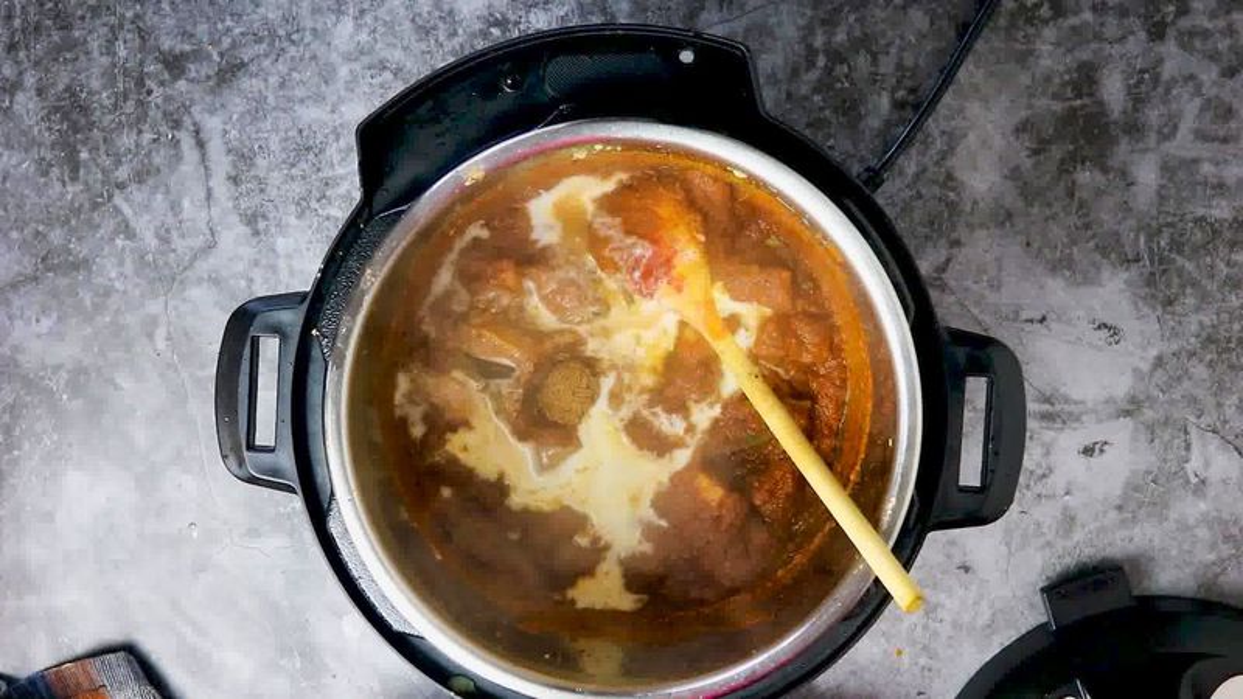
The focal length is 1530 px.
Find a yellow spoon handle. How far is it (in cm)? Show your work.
Position in the image: (816, 472)
Edges: (713, 333), (915, 609)
Size in pixels = √((915 - 713)² + (609 - 333)²) = 342 px
True size ≈ 13.1 cm
Distance from the camera = focal length × true size / size in pixels = 1530 × 13.1 / 342 = 58.6 cm
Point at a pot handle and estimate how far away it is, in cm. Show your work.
Position in the image: (995, 432)
Edges: (974, 525), (988, 337)
Size in pixels = √((988 - 974)² + (525 - 337)²) = 189 px
True size ≈ 7.7 cm
Distance from the camera = focal length × true size / size in pixels = 1530 × 7.7 / 189 = 62.3 cm
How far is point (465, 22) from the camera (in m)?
0.724
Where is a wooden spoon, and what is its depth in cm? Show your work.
Position in the image: (699, 311)
Edges: (625, 193), (911, 609)
Size in pixels = √((911 - 625)² + (609 - 193)²) = 505 px
True size ≈ 20.3 cm
Distance from the camera = focal length × true size / size in pixels = 1530 × 20.3 / 505 = 61.5 cm
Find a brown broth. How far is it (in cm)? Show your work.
Position in the image: (560, 386)
Edges: (378, 306), (872, 507)
Size in pixels = √((872 - 378)² + (507 - 306)²) = 533 px
True size ≈ 21.9 cm
Distance from the camera = focal length × true size / size in pixels = 1530 × 21.9 / 533 = 62.9 cm
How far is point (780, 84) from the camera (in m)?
0.717
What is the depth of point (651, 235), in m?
0.617
